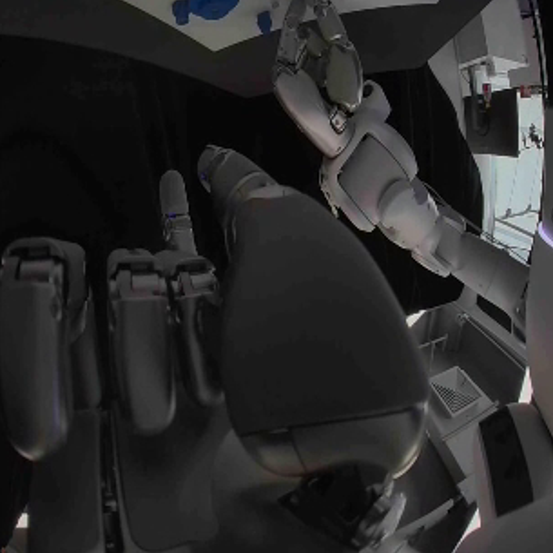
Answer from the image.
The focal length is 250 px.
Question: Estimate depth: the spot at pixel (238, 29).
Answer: ~29.0 cm

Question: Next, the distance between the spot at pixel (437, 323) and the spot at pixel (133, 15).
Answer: ~334.9 cm

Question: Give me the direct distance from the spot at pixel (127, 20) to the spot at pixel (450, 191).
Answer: ~166.8 cm

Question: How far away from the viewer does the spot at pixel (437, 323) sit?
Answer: ~265.9 cm

